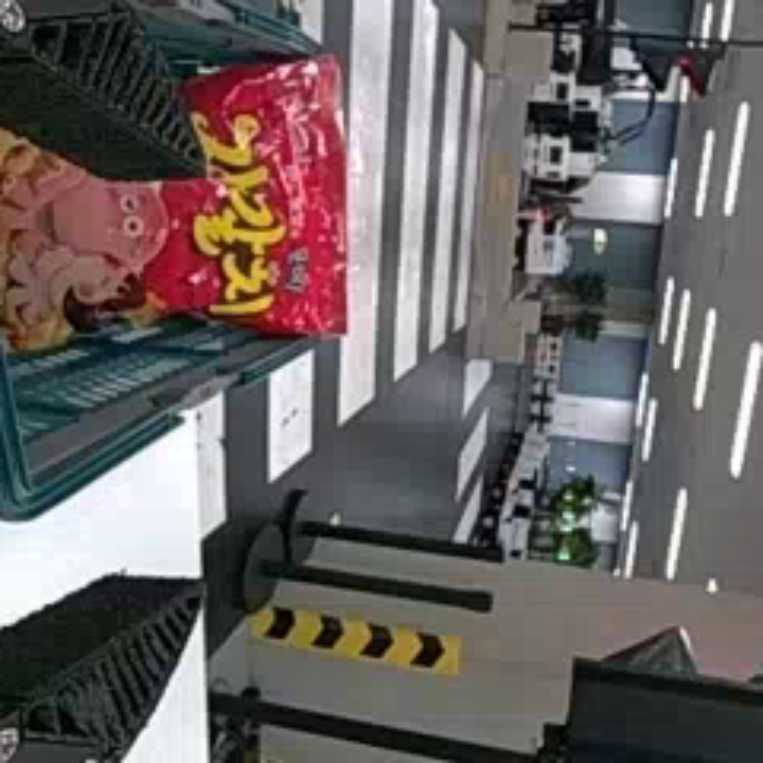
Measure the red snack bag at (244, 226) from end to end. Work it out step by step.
Physical size: about 15.1 cm
Edges: (244, 68), (244, 322)
Size in the image = 322 - 68 = 254 px
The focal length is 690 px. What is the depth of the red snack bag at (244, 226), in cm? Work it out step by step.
Distance from the camera = focal length * physical size / size in the image = 690 * 15.1 / 254 = 41.0 cm
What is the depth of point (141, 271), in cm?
38.4
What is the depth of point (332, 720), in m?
1.69
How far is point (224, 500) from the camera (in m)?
2.28
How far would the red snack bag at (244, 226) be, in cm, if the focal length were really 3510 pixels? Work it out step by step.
Distance from the camera = focal length * physical size / size in the image = 3510 * 15.1 / 254 = 208.7 cm
